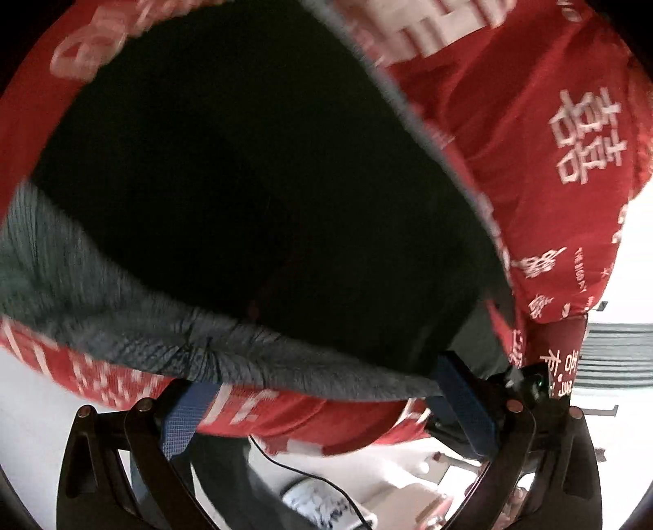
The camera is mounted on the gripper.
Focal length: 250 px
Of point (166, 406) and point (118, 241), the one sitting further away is point (118, 241).
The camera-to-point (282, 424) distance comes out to 18 centimeters.
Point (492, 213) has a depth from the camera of 55 centimeters.
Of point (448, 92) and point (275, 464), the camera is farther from point (275, 464).
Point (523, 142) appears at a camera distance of 34 centimeters.
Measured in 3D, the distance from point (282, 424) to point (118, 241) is 18 centimeters.
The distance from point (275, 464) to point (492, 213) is 97 centimeters.
